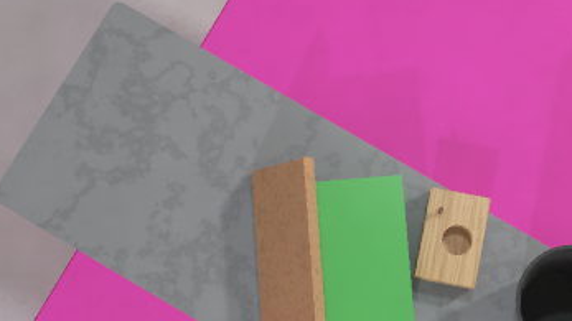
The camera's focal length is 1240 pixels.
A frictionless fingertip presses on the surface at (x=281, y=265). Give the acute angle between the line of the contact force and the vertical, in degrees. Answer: 51 deg.
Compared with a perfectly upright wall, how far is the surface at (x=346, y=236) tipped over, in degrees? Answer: 90 deg.
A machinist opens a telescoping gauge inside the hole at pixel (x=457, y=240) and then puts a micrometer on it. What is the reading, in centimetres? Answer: 2.5 cm.
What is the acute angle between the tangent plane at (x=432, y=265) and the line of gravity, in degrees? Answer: 90 deg.
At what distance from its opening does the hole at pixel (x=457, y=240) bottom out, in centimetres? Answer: 1.9 cm.
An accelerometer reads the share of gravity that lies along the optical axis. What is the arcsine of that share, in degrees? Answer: 81 deg.
